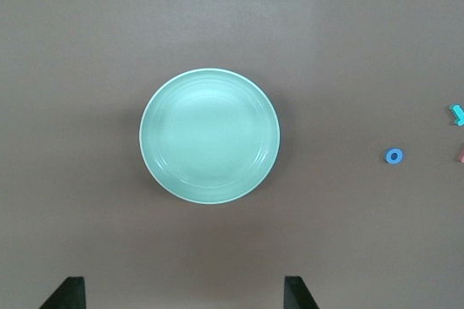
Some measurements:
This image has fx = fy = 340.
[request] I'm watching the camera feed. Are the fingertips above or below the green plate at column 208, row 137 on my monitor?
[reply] below
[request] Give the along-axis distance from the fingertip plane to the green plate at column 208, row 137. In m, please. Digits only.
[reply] 0.343
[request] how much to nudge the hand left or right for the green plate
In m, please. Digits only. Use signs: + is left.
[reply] -0.013
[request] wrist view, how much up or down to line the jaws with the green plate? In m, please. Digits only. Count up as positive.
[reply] +0.061
